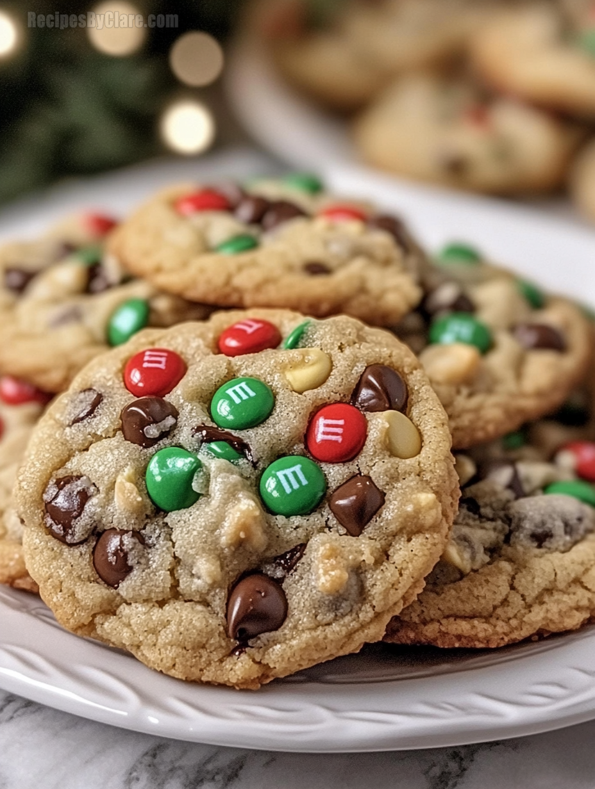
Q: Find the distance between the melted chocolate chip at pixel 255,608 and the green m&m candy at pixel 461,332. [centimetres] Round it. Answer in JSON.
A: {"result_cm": 9}
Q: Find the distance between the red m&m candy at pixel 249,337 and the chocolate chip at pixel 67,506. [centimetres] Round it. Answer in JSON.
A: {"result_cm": 5}
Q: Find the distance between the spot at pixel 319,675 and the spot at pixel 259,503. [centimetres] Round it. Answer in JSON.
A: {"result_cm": 4}
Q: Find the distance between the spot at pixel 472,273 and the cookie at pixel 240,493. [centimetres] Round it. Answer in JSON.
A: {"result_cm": 12}
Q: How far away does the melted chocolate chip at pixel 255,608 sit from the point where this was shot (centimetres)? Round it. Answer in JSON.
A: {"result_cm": 24}
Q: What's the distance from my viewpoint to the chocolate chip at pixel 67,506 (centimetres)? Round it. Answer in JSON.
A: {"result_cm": 25}
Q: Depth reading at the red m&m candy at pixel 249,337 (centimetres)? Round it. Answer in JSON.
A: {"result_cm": 26}
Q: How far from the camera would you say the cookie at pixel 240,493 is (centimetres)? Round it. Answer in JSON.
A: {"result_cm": 24}
